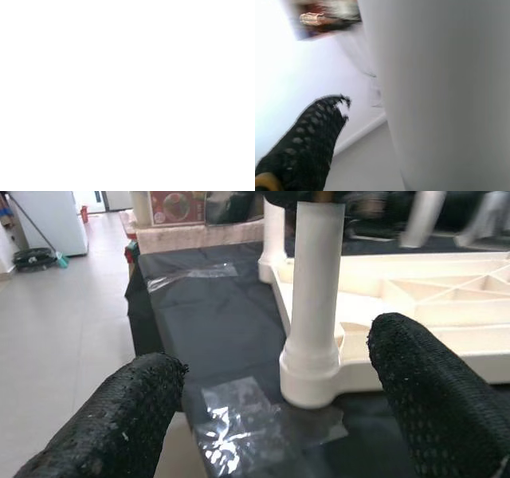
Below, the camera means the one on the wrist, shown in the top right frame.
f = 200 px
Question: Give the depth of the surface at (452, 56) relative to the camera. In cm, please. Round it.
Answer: 9 cm.

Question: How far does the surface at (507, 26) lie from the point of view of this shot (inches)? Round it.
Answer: 4 in.

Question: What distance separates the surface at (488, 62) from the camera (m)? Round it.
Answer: 0.10 m.

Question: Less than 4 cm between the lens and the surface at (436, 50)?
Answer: No.

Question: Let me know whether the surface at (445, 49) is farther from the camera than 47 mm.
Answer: Yes.

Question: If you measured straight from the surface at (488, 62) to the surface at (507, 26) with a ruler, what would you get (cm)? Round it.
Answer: 2 cm.

